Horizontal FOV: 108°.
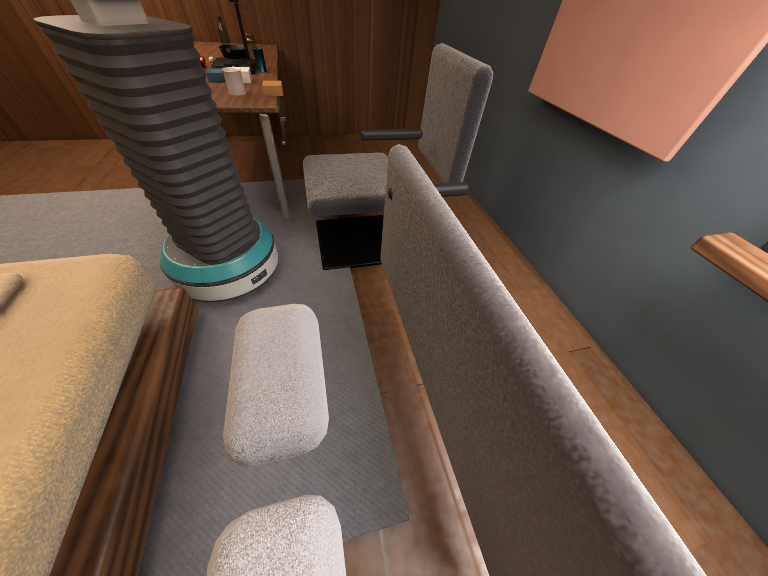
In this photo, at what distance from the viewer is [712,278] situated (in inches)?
40.37

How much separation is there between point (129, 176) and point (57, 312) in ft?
7.06

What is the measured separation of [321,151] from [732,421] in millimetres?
3250

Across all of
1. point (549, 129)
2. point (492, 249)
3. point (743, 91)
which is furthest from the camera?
point (492, 249)

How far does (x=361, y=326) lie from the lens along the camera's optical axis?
4.786ft

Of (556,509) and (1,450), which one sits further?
(1,450)

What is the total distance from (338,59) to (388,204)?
2.43 m

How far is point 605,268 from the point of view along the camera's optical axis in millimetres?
1407

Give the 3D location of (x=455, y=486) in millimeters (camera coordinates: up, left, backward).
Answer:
(-738, -266, -1040)

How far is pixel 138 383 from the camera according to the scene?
3.237 feet

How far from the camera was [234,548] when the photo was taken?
14.37 inches

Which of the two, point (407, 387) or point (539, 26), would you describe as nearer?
point (407, 387)

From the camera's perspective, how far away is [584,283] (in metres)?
1.53

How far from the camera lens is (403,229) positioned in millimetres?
1022

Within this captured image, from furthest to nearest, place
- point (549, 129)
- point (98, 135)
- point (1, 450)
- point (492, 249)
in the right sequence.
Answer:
point (98, 135) → point (492, 249) → point (549, 129) → point (1, 450)

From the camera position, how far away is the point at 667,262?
1152 mm

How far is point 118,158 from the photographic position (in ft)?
8.15

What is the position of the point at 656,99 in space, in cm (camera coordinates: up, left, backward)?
(69.4, -100.4, -102.9)

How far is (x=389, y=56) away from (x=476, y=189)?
1.67 metres

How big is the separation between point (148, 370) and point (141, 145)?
2.590ft

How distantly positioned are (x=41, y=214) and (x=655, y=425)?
3734 mm

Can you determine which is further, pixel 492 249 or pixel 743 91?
pixel 492 249

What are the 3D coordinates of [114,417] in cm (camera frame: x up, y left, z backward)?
(-42.2, 87.8, -91.0)
